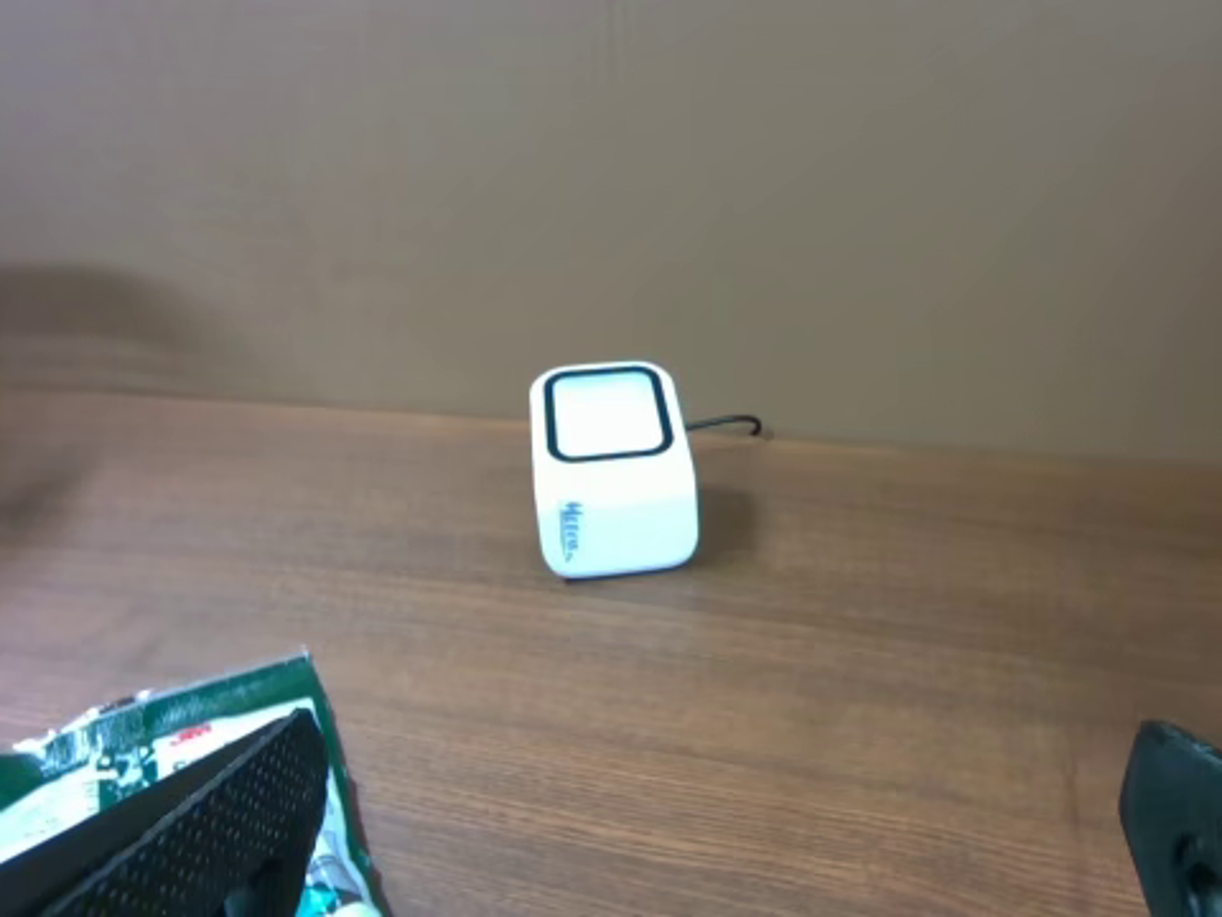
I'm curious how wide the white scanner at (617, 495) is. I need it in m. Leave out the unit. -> 0.086
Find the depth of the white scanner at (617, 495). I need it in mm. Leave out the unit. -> 455
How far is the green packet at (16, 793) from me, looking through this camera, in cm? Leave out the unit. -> 32.9
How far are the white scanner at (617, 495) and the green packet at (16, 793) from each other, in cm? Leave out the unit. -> 28.3
